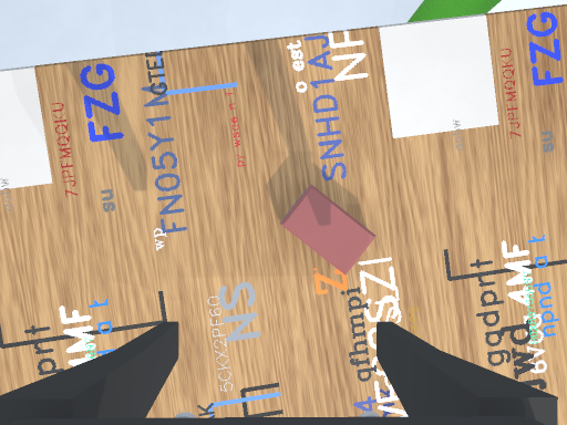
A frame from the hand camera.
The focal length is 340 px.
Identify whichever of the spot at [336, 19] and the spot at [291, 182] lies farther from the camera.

The spot at [336, 19].

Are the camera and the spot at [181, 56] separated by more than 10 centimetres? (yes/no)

Yes.

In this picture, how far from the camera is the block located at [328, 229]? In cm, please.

16.8 centimetres.

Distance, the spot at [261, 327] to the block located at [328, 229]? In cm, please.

6.5 centimetres.

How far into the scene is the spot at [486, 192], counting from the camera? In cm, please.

18.6 centimetres.

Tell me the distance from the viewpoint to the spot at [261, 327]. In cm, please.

18.2 centimetres.

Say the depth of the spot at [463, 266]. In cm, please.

18.7 centimetres.

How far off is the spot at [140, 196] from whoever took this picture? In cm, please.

17.7 centimetres.

